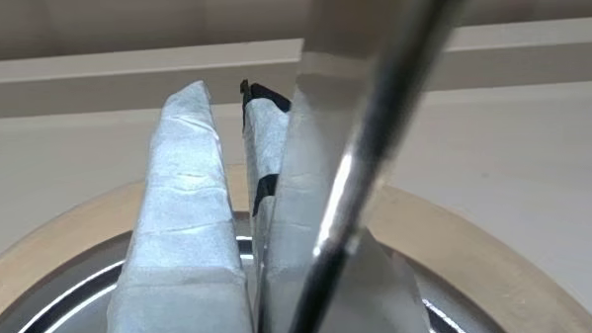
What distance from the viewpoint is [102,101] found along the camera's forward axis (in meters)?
0.310

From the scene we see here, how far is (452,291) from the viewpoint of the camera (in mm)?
265

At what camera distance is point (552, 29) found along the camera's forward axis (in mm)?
310

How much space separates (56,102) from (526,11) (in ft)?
0.765

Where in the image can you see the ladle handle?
(384,102)

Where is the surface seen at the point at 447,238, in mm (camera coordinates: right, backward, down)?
(60, -278, 29)

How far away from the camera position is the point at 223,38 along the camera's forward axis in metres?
0.320

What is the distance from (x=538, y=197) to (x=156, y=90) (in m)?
0.178

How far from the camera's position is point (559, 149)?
0.309 metres

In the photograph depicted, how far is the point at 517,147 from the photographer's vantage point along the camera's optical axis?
0.309m

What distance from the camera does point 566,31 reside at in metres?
0.310

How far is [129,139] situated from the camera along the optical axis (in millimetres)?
309

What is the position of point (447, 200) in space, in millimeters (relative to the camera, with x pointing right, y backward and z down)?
(64, -295, 14)

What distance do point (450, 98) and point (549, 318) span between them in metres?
0.111
